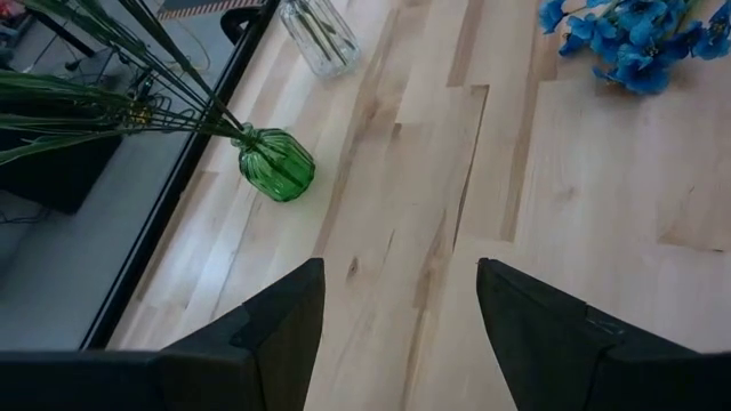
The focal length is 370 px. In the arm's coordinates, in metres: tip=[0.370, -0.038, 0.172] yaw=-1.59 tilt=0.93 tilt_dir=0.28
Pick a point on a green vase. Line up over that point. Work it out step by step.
Green vase: at (275, 160)
Spot straight below the gripper: (481, 357)
Gap right in the image ≈ -0.164 m
Gap up in the image ≈ 0.184 m
Image right, in the arm's axes = (cos(yaw), sin(yaw)) = (cos(-1.59), sin(-1.59)) = (-0.019, -1.000)
Image up, in the arm's axes = (-sin(yaw), cos(yaw)) = (1.000, -0.019)
Move = gap right · image right + gap up · image up = -0.164 · (-0.019, -1.000) + 0.184 · (1.000, -0.019) = (0.187, 0.161) m
New position = tip + move = (0.370, -0.038) + (0.187, 0.161) = (0.557, 0.123) m
Length of the move = √(0.187² + 0.161²) = 0.247 m
Already lined up (within 0.02 m)? 0.247 ≥ 0.02, so no
